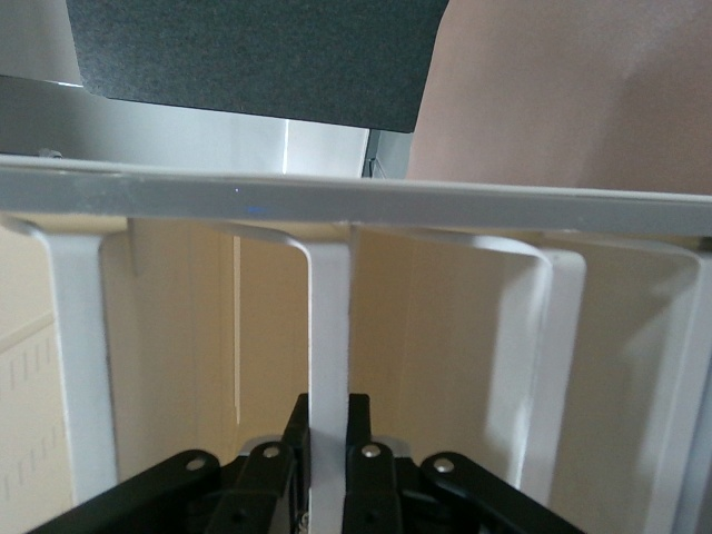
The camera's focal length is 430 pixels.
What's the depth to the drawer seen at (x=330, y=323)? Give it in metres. roughly 0.123 metres
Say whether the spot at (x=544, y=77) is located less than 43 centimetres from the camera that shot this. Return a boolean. true
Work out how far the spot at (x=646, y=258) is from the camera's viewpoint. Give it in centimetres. roughly 15.8 centimetres
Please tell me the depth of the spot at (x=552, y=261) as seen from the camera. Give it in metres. roughly 0.126 metres
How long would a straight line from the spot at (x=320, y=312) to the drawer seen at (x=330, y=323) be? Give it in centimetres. roughly 0.4 centimetres
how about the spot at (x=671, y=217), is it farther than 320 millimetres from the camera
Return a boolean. false
